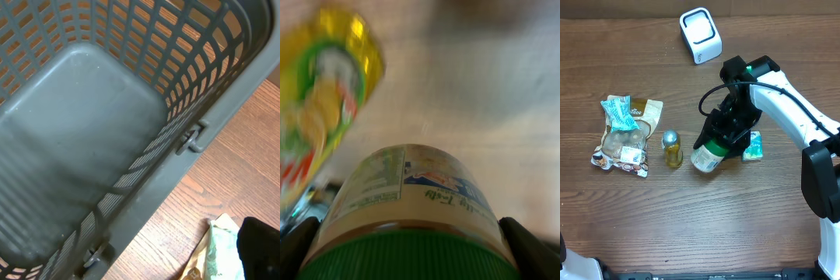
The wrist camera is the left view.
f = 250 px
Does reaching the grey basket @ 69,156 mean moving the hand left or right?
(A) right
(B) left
(B) left
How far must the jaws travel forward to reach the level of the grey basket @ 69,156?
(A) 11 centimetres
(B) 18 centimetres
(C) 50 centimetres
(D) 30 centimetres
(D) 30 centimetres
